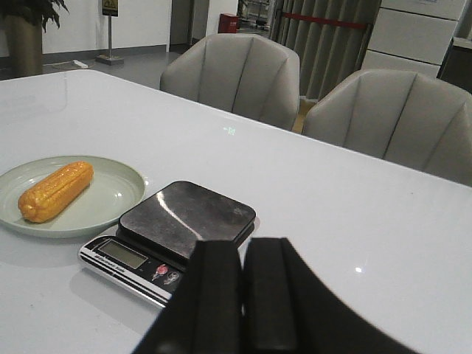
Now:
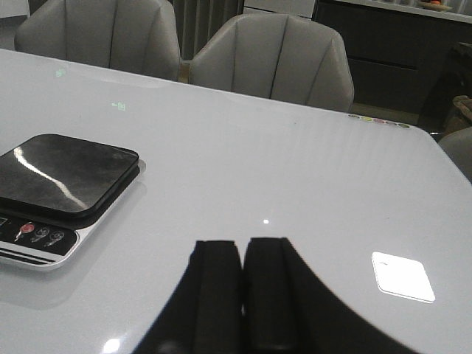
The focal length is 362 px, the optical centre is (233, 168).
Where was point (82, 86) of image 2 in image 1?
[210, 131]
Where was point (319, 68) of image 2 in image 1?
[446, 131]
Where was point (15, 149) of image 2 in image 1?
[159, 193]
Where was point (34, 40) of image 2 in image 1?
[175, 81]
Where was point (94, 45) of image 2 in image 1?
[222, 88]
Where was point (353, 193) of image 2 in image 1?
[471, 289]
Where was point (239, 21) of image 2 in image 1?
[363, 75]
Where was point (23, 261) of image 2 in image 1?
[157, 300]
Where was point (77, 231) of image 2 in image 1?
hidden
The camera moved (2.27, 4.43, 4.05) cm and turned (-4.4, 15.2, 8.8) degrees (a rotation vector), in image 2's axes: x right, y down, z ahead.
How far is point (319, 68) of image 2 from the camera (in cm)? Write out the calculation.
Same point in image 1: (446, 131)
Lens distortion: small
Without the rotation = (446, 131) rotated by (4.4, -15.2, -8.8) degrees = (325, 86)
Parallax in y = 86 - 68 = 18 px
Pixels from centre = 86 - 168 = -82 px
Depth = (focal length × move down - pixels from centre × move ahead) / parallax = (362 × 4.43 - (-82) × 4.05) / 18 = (1603.66 - (-332.1)) / 18 = 1935.76 / 18 = 107.5 cm
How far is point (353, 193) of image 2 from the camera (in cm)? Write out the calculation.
Same point in image 1: (471, 289)
Lens distortion: small
Without the rotation = (471, 289) rotated by (4.4, -15.2, -8.8) degrees = (360, 220)
Parallax in y = 220 - 193 = 27 px
Pixels from centre = 220 - 168 = 52 px
Depth = (focal length × move down - pixels from centre × move ahead) / parallax = (362 × 4.43 - 52 × 4.05) / 27 = (1603.66 - 210.6) / 27 = 1393.06 / 27 = 51.6 cm
